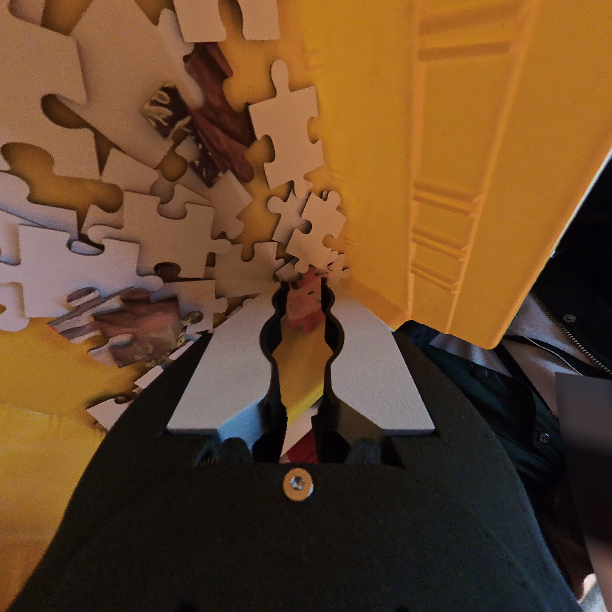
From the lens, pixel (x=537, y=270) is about 97 mm away.
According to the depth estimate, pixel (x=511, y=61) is 64 mm from the camera.
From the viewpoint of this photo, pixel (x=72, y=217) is 86 mm away.
